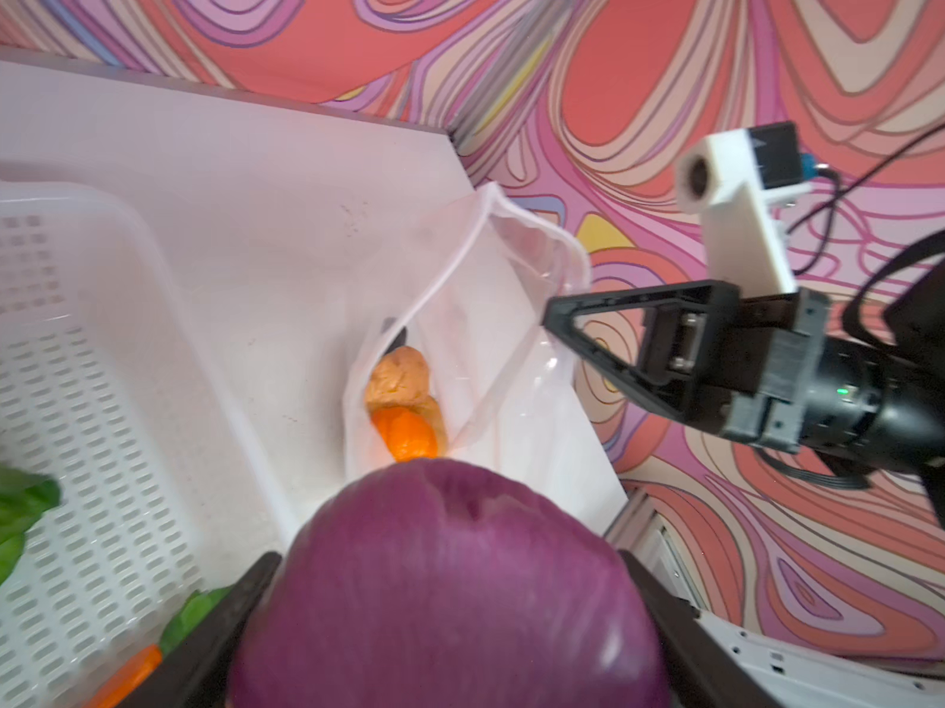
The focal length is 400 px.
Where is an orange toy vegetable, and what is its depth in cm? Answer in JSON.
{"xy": [405, 431], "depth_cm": 34.5}
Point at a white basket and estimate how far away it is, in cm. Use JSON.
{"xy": [29, 327], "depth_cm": 30.2}
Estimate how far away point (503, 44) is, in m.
0.689
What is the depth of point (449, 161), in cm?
74.4
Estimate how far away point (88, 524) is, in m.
0.280
